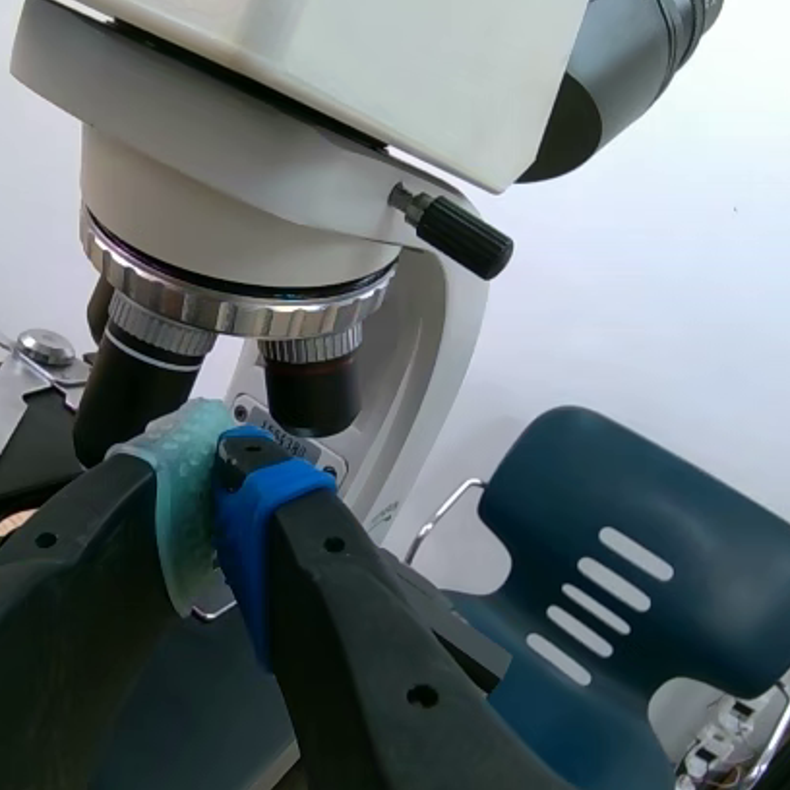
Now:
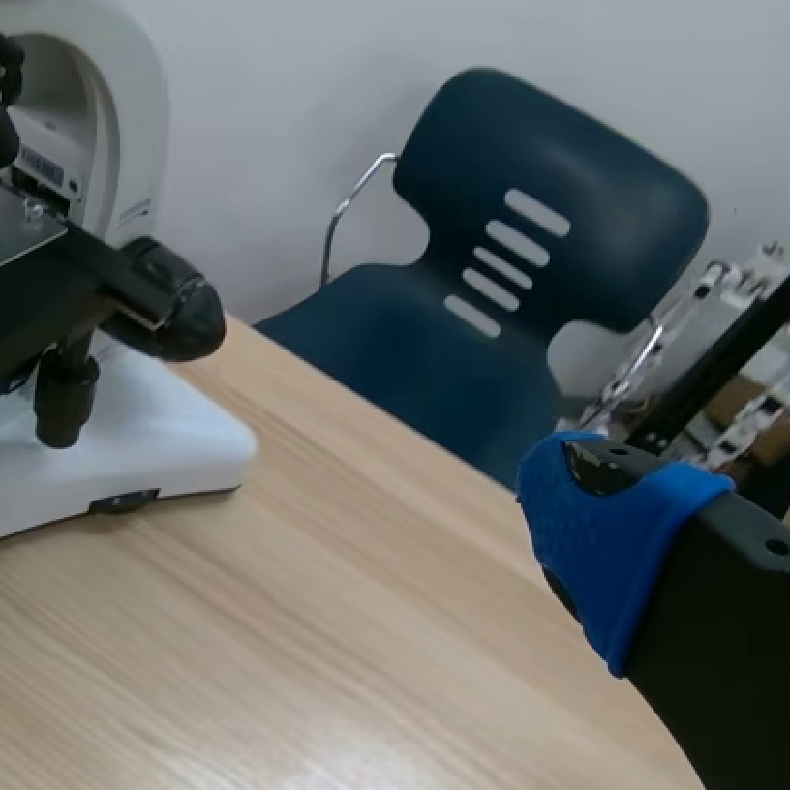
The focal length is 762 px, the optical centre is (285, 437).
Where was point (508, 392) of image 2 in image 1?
[607, 755]
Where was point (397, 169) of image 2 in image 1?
[484, 495]
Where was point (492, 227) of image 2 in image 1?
[585, 564]
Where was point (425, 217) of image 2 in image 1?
[508, 547]
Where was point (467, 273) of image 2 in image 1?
[553, 611]
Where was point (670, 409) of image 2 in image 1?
[769, 789]
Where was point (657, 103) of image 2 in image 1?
[741, 458]
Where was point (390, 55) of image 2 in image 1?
[479, 387]
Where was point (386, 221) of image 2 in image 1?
[467, 548]
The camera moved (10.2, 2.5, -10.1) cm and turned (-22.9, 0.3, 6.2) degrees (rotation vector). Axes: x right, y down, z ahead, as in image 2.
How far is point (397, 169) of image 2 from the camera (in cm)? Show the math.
In image 1: (484, 495)
Lens distortion: small
With the camera's turn undone = (484, 495) rotated by (22.9, -0.3, -6.2) degrees = (479, 158)
Parallax in x = 479 - 397 = 82 px
Pixels from centre = 479 - 285 = 194 px
Depth = (focal length * move right - pixels from centre * move ahead) / parallax = (762 * 10.2 - 194 * (-10.1)) / 82 = (7772.4 - (-1959.4)) / 82 = 9731.8 / 82 = 118.7 cm
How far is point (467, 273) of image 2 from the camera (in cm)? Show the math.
In image 1: (553, 611)
Lens distortion: small
With the camera's turn undone = (553, 611) rotated by (22.9, -0.3, -6.2) degrees = (548, 273)
Parallax in x = 548 - 467 = 81 px
Pixels from centre = 548 - 285 = 263 px
Depth = (focal length * move right - pixels from centre * move ahead) / parallax = (762 * 10.2 - 263 * (-10.1)) / 81 = (7772.4 - (-2656.3)) / 81 = 10428.7 / 81 = 128.7 cm
